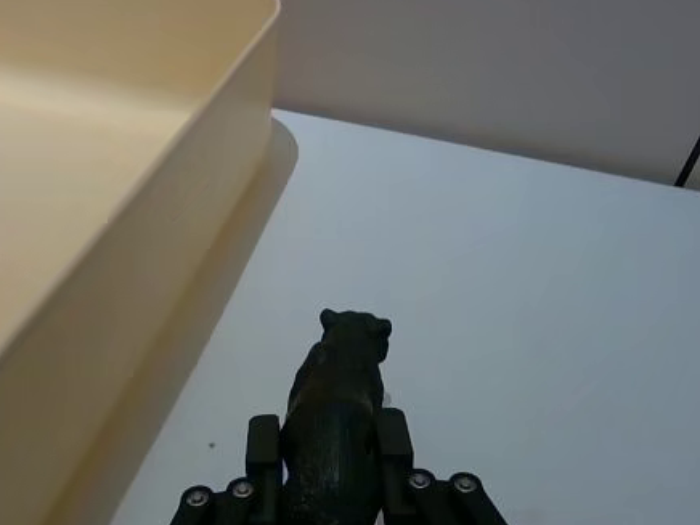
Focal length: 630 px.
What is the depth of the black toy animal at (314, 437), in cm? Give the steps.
Real span ≈ 2.4 cm
Edges: (281, 435), (375, 441)
Span in the image = √((375 − 281)² + (441 − 435)²) = 94 px
Distance = focal length × real span / span in the image = 630 × 2.4 / 94 = 16.1 cm
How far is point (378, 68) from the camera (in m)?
0.339
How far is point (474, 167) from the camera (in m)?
0.327
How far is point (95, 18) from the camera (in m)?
0.328
